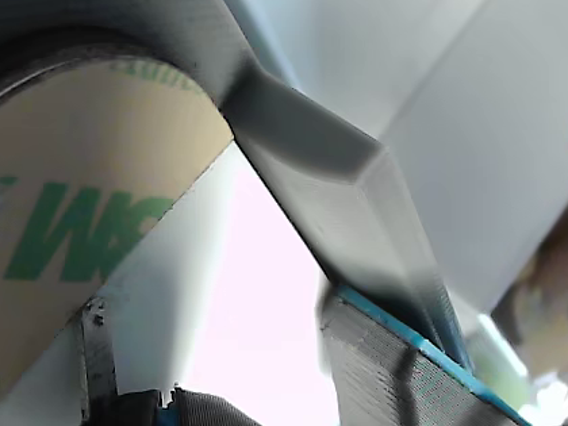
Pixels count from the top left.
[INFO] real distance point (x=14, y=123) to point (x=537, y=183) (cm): 25.6
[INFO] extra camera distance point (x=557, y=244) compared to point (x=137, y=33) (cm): 25.8
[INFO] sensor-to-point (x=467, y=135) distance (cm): 32.9
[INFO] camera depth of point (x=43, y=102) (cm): 8.5
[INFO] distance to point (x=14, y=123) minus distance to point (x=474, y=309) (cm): -22.1
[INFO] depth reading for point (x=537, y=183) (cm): 31.3
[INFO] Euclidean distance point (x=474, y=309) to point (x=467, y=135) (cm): 6.4
